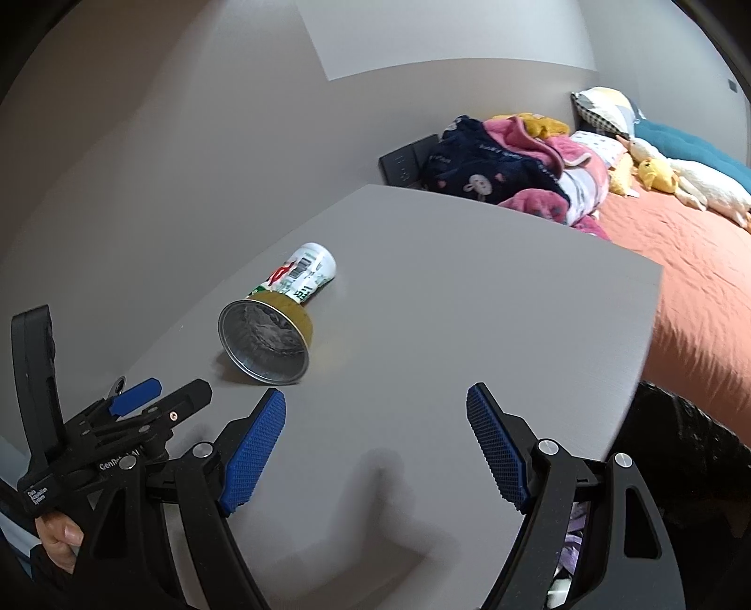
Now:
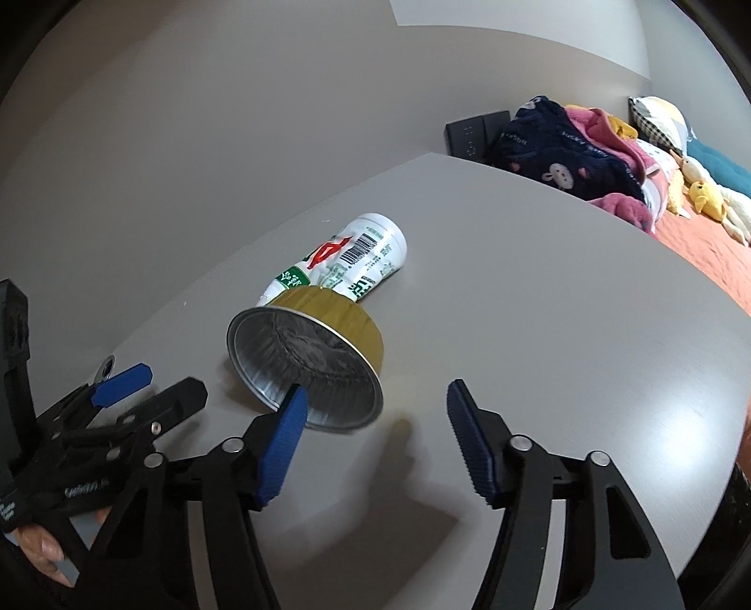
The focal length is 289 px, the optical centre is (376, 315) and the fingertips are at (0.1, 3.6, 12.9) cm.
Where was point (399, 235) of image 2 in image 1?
[328, 256]
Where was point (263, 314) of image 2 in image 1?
[237, 311]
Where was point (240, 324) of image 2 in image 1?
[224, 316]
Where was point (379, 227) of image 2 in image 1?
[313, 252]
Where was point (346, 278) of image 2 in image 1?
[292, 288]
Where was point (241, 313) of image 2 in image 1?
[224, 310]
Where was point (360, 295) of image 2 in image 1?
[302, 298]
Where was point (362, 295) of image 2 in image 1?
[304, 299]
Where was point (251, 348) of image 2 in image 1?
[233, 336]
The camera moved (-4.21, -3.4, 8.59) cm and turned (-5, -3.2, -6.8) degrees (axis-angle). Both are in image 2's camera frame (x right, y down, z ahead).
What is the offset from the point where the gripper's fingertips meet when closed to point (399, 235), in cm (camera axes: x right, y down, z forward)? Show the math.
Same point in image 1: (328, 256)
Lens distortion: small
With the camera's turn undone = (328, 256) rotated by (5, 3.2, 6.8) degrees = (352, 225)
Shift in x = 352 - 399 = -47 px
Pixels from centre = 352 - 376 = -24 px
Depth = (focal length * move right - pixels from centre * move ahead) / shift = (289 * (-4.21) - (-24) * 8.59) / (-47) = (-1216.69 - (-206.16)) / (-47) = -1010.53 / (-47) = 21.5 cm
Right of the camera ≈ 1.8 cm
Down from the camera ≈ -6.1 cm
From the fingertips = (right, down, depth) - fingertips = (1.8, -6.1, 21.5) - (0.1, 3.6, 12.9) = (1.7, -9.7, 8.6) cm
Is that point where the fingertips would close? no
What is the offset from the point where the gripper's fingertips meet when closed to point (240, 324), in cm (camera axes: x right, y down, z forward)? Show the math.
Same point in image 1: (224, 316)
Lens distortion: noticeable, but triangulation still works here
With the camera's turn undone = (224, 316) rotated by (5, 3.2, 6.8) degrees = (246, 274)
Shift in y = 274 - 324 = -50 px
Pixels from centre = 274 - 315 = -41 px
Depth = (focal length * move down - pixels from centre * move ahead) / shift = (289 * (-3.4) - (-41) * 8.59) / (-50) = (-982.6 - (-352.19)) / (-50) = -630.41 / (-50) = 12.6 cm
Right of the camera ≈ -6.5 cm
Down from the camera ≈ 0.4 cm
From the fingertips = (right, down, depth) - fingertips = (-6.5, 0.4, 12.6) - (0.1, 3.6, 12.9) = (-6.6, -3.2, -0.3) cm
Is that point where the fingertips would close? no
